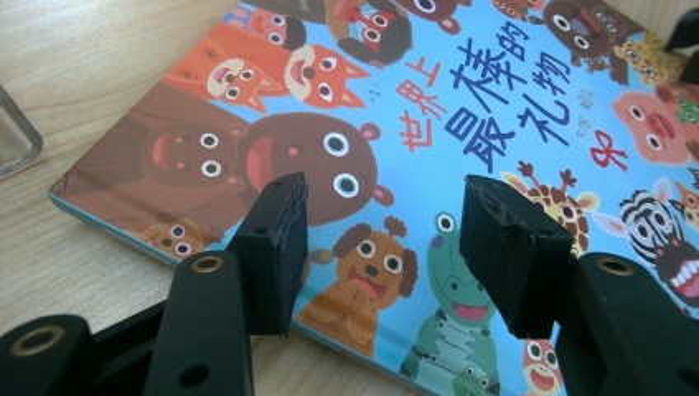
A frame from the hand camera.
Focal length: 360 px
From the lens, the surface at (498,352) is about 11.4 centimetres away.
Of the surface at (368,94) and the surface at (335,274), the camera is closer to the surface at (335,274).
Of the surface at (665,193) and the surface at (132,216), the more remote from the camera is the surface at (665,193).
